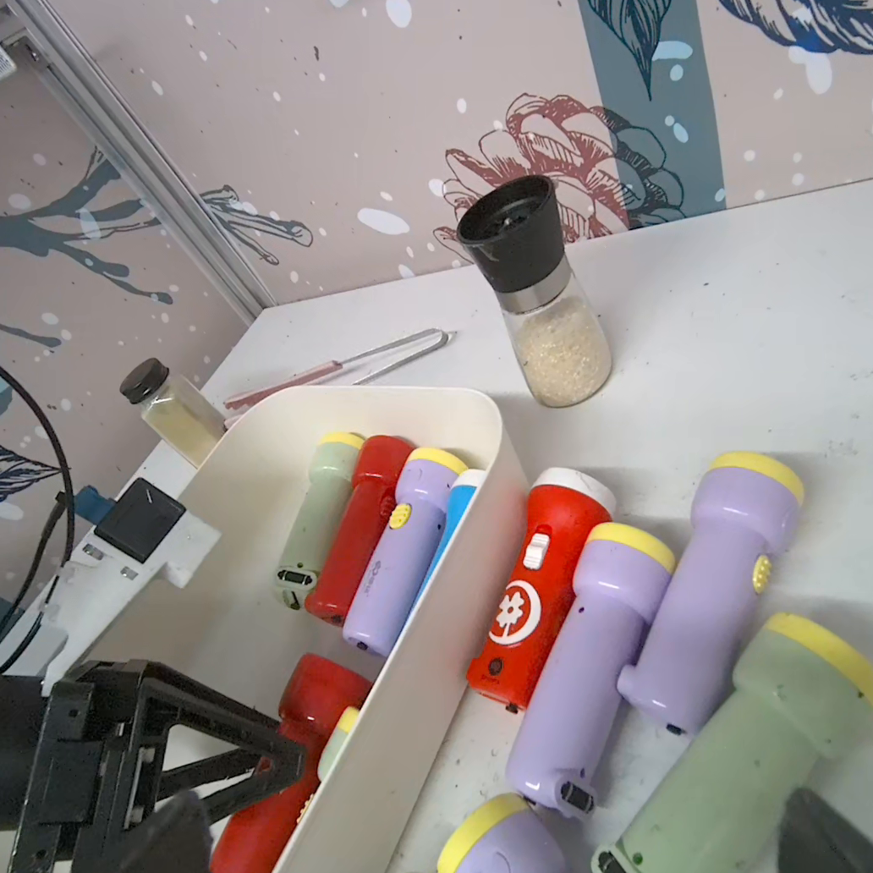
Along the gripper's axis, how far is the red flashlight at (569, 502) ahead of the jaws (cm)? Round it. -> 20
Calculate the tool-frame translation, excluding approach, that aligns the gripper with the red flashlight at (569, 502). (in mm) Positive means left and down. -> [-37, 49]
